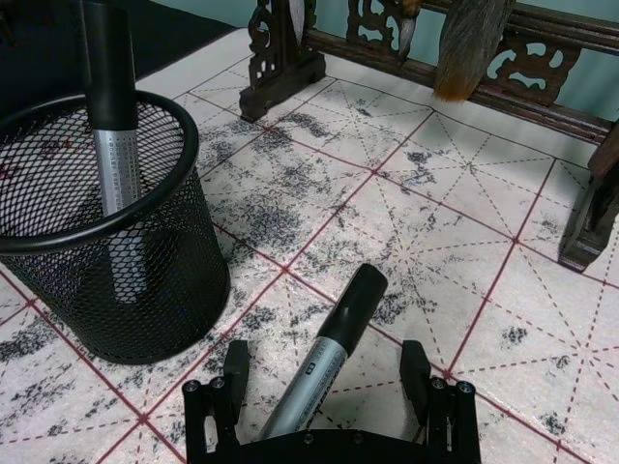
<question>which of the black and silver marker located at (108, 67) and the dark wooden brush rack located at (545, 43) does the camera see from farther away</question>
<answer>The dark wooden brush rack is more distant.</answer>
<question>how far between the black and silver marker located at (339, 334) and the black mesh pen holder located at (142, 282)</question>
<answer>approx 0.090 metres</answer>
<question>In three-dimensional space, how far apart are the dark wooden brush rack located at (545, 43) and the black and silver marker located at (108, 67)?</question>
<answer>Roughly 0.218 metres in a straight line.</answer>
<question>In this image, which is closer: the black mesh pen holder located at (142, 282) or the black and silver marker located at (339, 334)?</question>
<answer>Looks like the black mesh pen holder.</answer>
